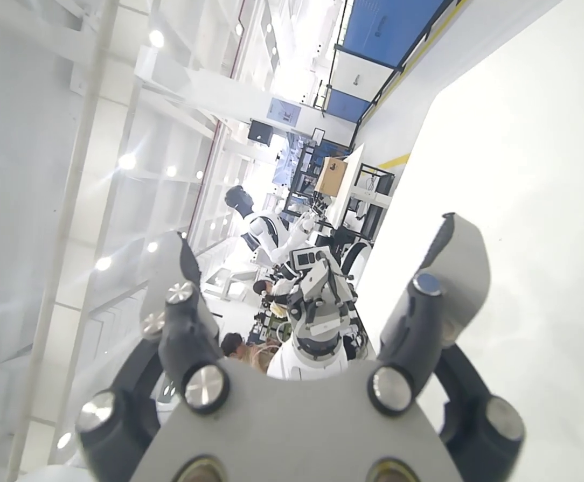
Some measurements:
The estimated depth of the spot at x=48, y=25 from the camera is 2353 mm.
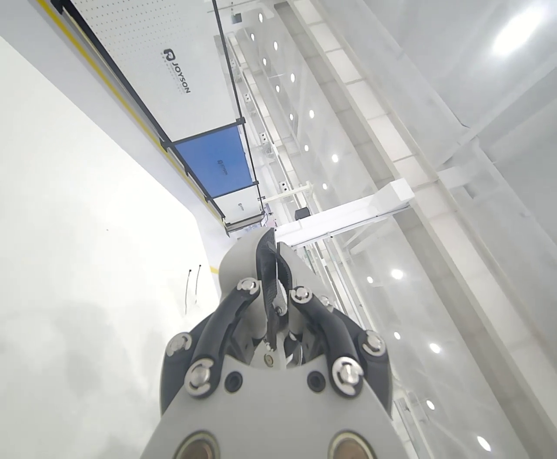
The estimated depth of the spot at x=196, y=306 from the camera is 511 mm.
